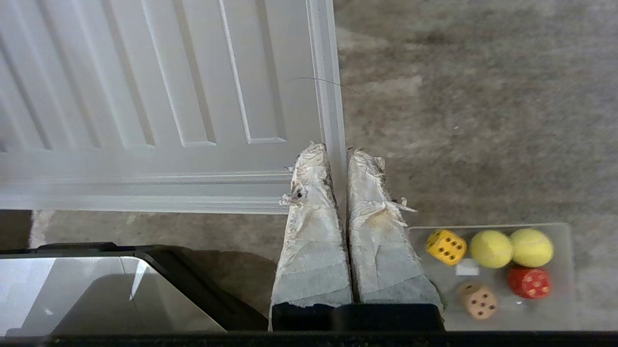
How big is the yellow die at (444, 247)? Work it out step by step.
Real span ≈ 5.4 cm
Edge pixels: (437, 259), (454, 234)
Span in pixels = sqrt((454 - 437)^2 + (259 - 234)^2) = 30 px
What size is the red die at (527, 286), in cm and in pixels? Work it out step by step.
Real span ≈ 5.2 cm
Edge pixels: (527, 298), (529, 268)
Span in pixels = sqrt((529 - 527)^2 + (298 - 268)^2) = 30 px
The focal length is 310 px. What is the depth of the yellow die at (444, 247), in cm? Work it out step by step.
Depth = focal length * real span / span in pixels = 310 * 5.4 / 30 = 55.8 cm
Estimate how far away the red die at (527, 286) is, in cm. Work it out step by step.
Depth = focal length * real span / span in pixels = 310 * 5.2 / 30 = 53.7 cm
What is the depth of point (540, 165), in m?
0.597
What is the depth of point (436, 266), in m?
0.594
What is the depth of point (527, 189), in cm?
59.5
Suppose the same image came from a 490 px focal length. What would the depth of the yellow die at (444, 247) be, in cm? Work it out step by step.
Depth = focal length * real span / span in pixels = 490 * 5.4 / 30 = 88.2 cm
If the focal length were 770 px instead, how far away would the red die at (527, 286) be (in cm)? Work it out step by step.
Depth = focal length * real span / span in pixels = 770 * 5.2 / 30 = 133.5 cm
